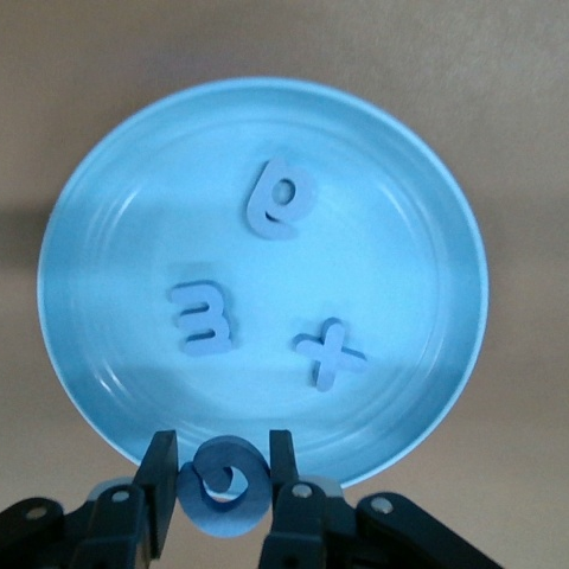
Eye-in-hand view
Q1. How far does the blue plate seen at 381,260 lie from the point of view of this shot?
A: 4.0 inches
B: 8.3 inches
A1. B: 8.3 inches

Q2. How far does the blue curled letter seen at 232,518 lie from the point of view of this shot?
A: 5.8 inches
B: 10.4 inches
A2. A: 5.8 inches

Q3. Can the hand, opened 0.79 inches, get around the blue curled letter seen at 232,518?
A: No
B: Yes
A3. A: No

